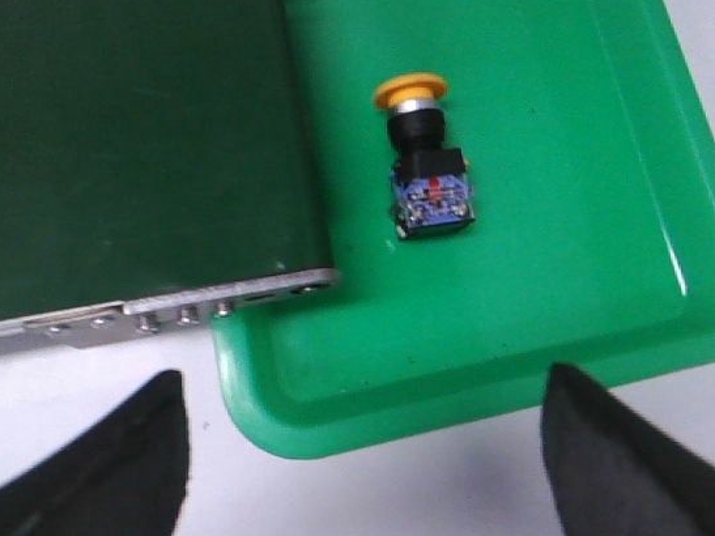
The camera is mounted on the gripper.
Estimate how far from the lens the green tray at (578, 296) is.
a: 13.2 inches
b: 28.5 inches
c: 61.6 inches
a
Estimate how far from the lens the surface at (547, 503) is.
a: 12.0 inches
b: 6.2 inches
a
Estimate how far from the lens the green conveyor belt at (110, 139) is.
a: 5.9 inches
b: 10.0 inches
b
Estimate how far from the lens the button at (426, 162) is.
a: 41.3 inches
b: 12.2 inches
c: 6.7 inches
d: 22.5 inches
b
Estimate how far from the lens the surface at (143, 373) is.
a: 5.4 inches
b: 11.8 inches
b
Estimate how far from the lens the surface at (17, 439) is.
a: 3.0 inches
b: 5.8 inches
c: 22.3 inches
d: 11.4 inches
d
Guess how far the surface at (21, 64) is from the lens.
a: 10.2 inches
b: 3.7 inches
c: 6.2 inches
a
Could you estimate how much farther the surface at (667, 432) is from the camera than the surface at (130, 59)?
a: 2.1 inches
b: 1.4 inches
a
